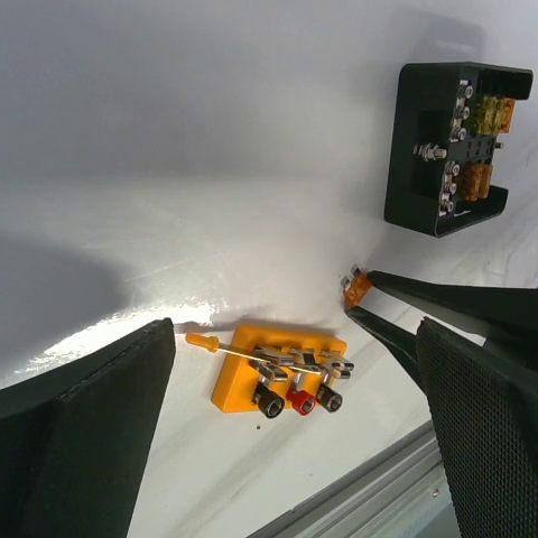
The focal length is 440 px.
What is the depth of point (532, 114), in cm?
35.1
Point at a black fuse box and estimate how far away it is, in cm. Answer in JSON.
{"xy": [455, 107], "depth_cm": 21.4}
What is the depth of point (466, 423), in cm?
10.6
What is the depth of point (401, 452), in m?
0.382
